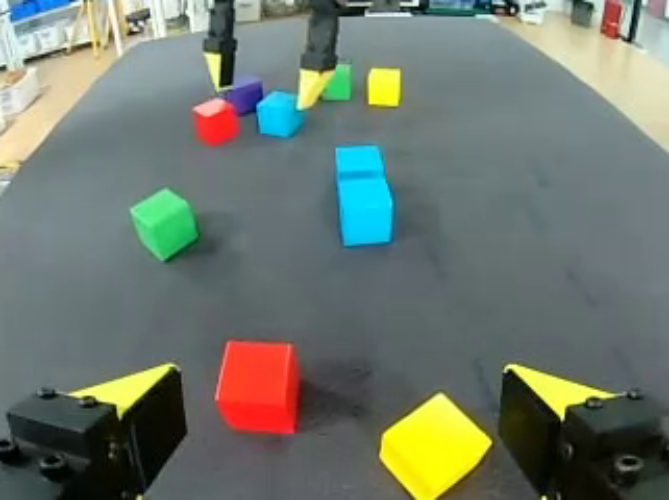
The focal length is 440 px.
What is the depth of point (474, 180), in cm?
33.1
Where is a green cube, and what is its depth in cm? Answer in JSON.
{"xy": [165, 221], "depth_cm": 25.2}
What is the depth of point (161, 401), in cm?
8.9
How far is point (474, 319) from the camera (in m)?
0.228
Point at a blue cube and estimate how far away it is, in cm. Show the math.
Position in the image: (365, 196)
Endpoints: (364, 177), (368, 243)
Apparent span = √((368 - 364)² + (243 - 177)²) = 66 px
True span ≈ 4.1 cm
Depth = focal length × true span / apparent span = 440 × 4.1 / 66 = 27.3 cm
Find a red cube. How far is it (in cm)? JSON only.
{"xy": [257, 378], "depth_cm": 16.8}
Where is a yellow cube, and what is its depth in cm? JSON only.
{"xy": [434, 446], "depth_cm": 14.4}
